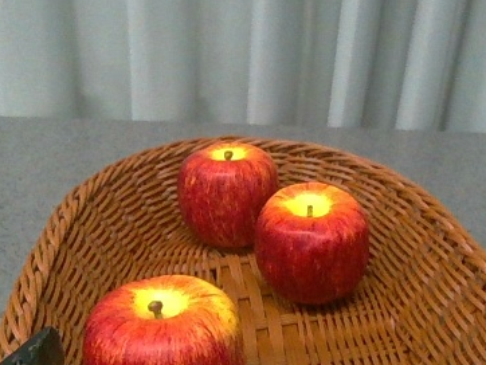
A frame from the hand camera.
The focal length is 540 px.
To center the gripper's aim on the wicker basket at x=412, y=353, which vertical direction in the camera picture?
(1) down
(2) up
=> 1
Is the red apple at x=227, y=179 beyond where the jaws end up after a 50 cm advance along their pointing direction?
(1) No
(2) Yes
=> 1
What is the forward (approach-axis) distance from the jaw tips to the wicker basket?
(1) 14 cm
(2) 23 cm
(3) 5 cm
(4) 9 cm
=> 1
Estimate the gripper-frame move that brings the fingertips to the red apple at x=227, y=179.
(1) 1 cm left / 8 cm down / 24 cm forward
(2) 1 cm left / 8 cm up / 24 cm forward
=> 1
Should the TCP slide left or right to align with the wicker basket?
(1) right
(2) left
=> 1
